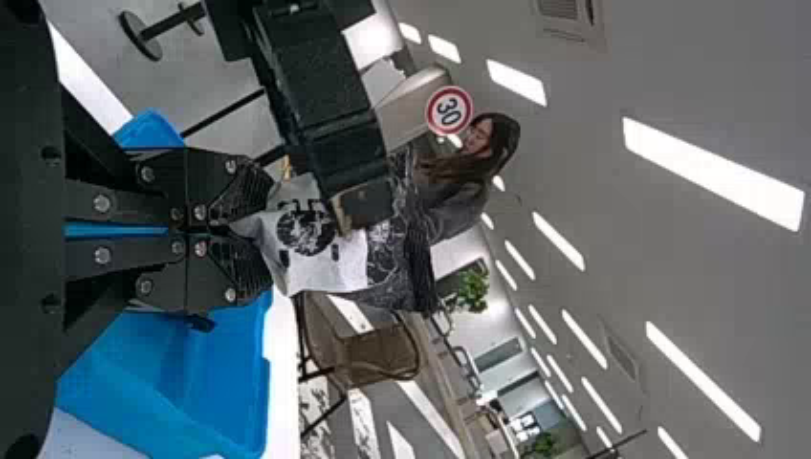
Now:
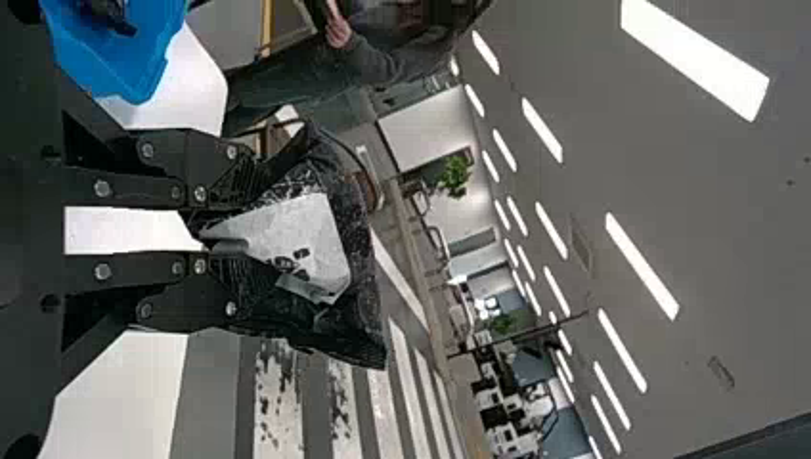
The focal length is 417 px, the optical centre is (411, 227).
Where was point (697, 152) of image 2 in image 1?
[736, 259]
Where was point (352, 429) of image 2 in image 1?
out of view
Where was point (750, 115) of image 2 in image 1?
[792, 225]
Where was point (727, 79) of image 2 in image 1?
[755, 191]
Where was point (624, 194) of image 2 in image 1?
[661, 301]
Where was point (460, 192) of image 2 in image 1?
[480, 305]
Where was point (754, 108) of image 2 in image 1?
[794, 218]
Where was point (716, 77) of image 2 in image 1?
[741, 190]
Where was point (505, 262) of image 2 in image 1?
[536, 373]
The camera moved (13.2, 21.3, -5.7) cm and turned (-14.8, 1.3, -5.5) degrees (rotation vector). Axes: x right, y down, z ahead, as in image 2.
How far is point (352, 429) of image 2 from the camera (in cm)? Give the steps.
In image 1: out of view, so can't triangulate
Depth by eye: about 263.6 cm
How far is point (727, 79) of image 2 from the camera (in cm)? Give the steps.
In image 1: (755, 191)
Lens distortion: small
Without the rotation = (755, 191) rotated by (14.8, -1.3, 5.5) degrees = (762, 114)
Parallax in x = 762 - 727 = 35 px
Pixels from centre = 762 - 411 = 351 px
Depth = (focal length * move right - pixels from centre * move ahead) / parallax = (417 * 13.2 - 351 * (-5.7)) / 35 = (5504.4 - (-2000.7)) / 35 = 7505.1 / 35 = 214.4 cm
